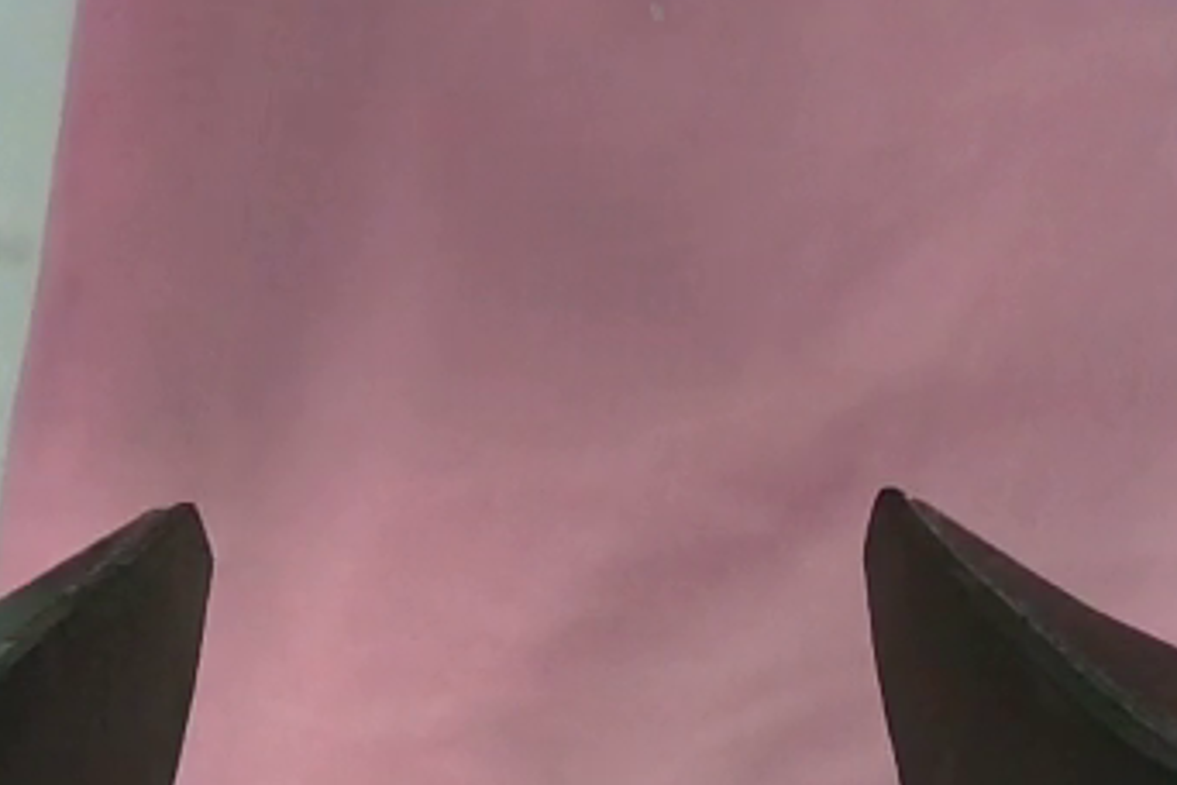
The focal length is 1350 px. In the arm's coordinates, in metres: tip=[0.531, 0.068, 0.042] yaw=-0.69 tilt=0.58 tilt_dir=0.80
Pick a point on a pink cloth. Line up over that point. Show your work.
Pink cloth: at (738, 39)
Spot straight below the gripper: (521, 463)
Gap right in the picture ≈ 0.026 m
Gap up in the picture ≈ 0.052 m
Picture right, in the arm's axes = (cos(yaw), sin(yaw)) = (cos(-0.69), sin(-0.69)) = (0.771, -0.637)
Picture up, in the arm's axes = (-sin(yaw), cos(yaw)) = (0.637, 0.771)
Move = gap right × picture right + gap up × picture up = 0.026 × (0.771, -0.637) + 0.052 × (0.637, 0.771) = (0.053, 0.024) m
Goal = tip + move = (0.531, 0.068) + (0.053, 0.024) = (0.584, 0.092) m
Distance to move = √(0.053² + 0.024²) = 0.058 m
Already lined up (within 0.02 m)? 0.058 ≥ 0.02, so no
